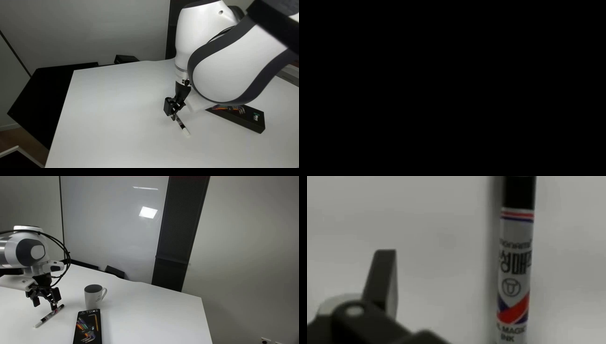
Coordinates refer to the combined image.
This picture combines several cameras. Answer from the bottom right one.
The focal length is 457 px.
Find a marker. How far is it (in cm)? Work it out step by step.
Pixel: (516, 249)
Edges: (500, 236), (532, 238)
Size in the image = √((532 - 500)² + (238 - 236)²) = 32 px
True size ≈ 1.4 cm
Distance from the camera = focal length × true size / size in the image = 457 × 1.4 / 32 = 20.0 cm
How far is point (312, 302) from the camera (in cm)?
24.4
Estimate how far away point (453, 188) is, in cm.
21.7
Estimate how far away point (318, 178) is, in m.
0.221
